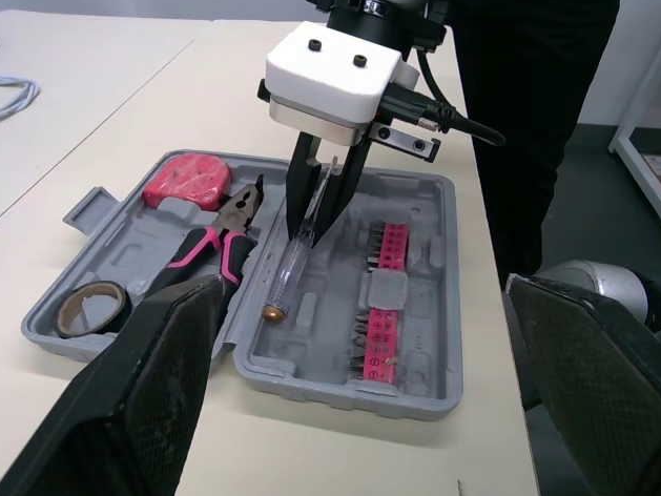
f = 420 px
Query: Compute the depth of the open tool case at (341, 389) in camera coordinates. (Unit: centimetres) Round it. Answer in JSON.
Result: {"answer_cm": 20}
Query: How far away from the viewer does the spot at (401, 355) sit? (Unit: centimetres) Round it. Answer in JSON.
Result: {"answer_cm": 23}
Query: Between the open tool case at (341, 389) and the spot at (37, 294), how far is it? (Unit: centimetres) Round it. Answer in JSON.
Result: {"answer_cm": 21}
